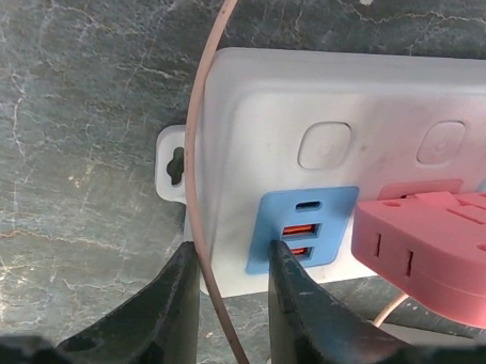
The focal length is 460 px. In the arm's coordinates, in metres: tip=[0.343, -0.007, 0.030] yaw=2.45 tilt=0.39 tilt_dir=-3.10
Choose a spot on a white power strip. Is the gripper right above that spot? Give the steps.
White power strip: at (320, 120)
Where the gripper would land: (233, 251)
Error right in the picture ≈ 0.024 m
Error up in the picture ≈ 0.045 m
Picture right, in the arm's axes = (cos(yaw), sin(yaw)) = (cos(2.45), sin(2.45)) = (-0.770, 0.638)
Picture up, in the arm's axes = (-sin(yaw), cos(yaw)) = (-0.638, -0.770)
Move = error right × picture right + error up × picture up = 0.024 × (-0.770, 0.638) + 0.045 × (-0.638, -0.770) = (-0.047, -0.019) m
Target = tip + move = (0.343, -0.007) + (-0.047, -0.019) = (0.296, -0.026) m
Distance to move = √((-0.047)² + (-0.019)²) = 0.051 m
Lined up (within 0.02 m)? 0.051 ≥ 0.02, so no
